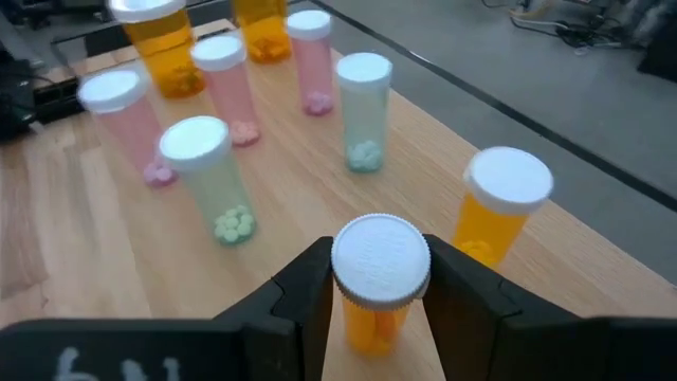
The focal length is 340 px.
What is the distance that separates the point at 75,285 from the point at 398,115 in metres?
0.34

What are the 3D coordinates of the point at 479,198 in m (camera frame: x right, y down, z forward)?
(0.046, 0.002, 0.116)

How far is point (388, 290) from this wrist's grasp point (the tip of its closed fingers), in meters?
0.03

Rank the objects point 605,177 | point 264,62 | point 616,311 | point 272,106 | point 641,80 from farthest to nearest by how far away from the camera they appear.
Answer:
1. point 641,80
2. point 605,177
3. point 264,62
4. point 272,106
5. point 616,311

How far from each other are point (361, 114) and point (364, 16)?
2.86 m

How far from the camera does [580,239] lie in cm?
16.6

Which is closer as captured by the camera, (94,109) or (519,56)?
(94,109)

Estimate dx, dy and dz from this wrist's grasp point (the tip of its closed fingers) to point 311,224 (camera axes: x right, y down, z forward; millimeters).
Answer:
(-27, -2, 69)

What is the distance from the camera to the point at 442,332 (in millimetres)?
84

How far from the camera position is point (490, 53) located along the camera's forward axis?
2.24 metres

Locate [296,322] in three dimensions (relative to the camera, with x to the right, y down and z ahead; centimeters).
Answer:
(-0.8, 2.3, 5.9)

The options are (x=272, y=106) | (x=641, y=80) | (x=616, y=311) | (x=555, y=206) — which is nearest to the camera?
(x=616, y=311)

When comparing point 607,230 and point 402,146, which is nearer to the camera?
point 402,146

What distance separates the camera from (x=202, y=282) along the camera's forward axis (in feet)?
0.52

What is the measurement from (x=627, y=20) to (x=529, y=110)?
1105mm

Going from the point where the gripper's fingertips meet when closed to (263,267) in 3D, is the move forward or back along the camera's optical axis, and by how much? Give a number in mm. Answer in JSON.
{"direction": "forward", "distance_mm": 54}

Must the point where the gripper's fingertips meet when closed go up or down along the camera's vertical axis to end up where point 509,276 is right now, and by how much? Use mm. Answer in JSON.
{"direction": "down", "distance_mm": 20}

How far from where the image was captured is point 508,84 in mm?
2001

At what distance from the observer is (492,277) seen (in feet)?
0.25

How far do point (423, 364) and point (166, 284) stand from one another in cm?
12.0

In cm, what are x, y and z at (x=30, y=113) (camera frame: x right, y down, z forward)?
(-43.4, -10.9, 46.9)

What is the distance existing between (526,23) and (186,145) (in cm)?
293.6

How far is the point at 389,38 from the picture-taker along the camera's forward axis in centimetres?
242.7

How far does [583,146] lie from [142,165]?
191.5cm

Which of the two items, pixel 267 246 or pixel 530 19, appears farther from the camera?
pixel 530 19

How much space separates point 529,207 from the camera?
10.8 cm

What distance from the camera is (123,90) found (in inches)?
6.25
